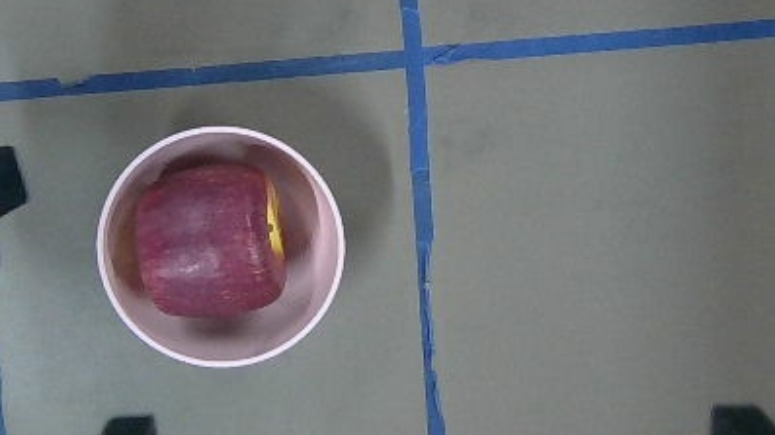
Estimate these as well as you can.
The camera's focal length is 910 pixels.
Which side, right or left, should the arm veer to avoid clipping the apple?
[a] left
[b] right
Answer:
[b]
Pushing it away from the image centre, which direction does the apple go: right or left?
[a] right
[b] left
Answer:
[b]
